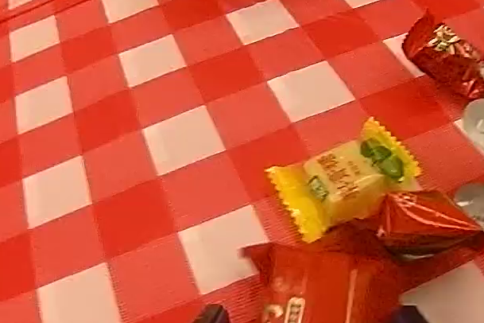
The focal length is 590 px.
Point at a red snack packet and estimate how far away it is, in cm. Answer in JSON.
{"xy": [435, 49], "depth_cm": 22.0}
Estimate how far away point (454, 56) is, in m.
0.22
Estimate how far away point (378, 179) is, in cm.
19.6
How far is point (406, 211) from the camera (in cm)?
16.7
